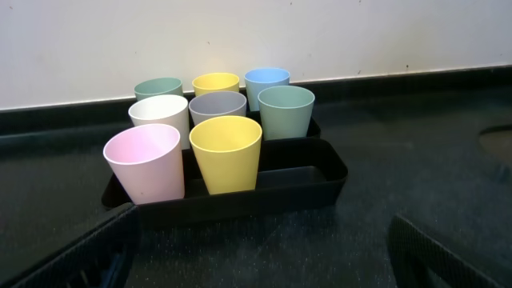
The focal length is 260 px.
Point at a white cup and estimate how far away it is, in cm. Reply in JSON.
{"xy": [162, 109], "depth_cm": 35.5}
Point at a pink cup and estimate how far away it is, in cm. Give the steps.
Pixel: (142, 150)
Endpoints: (139, 126), (149, 202)
Size in the image = sqrt((149 - 139)**2 + (202 - 126)**2) = 77 px
Actual size ~ 8.6 cm
Depth = focal length * actual size / size in the image = 260 * 8.6 / 77 = 29.0 cm
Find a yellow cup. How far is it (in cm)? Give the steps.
Pixel: (225, 137)
Endpoints: (223, 116), (232, 191)
Size in the image = sqrt((232 - 223)**2 + (191 - 116)**2) = 76 px
Actual size ~ 8.5 cm
Depth = focal length * actual size / size in the image = 260 * 8.5 / 76 = 29.1 cm
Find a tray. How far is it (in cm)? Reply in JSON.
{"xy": [302, 170], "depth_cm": 34.9}
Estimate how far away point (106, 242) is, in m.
0.077
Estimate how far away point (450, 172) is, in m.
0.333
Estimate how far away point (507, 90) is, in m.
0.529
